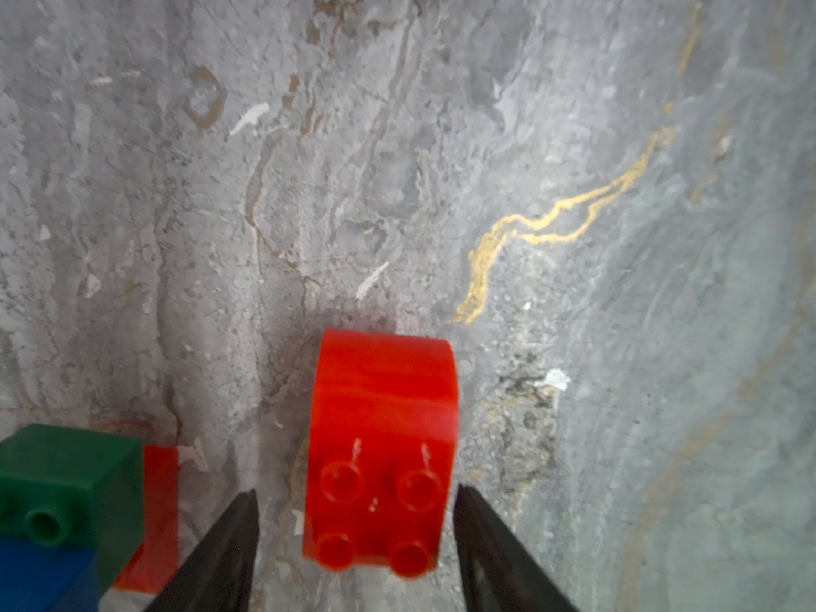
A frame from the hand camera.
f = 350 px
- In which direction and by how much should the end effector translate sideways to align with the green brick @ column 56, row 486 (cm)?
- 6.8 cm to the left.
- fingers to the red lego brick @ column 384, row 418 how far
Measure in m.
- Around 0.038 m.
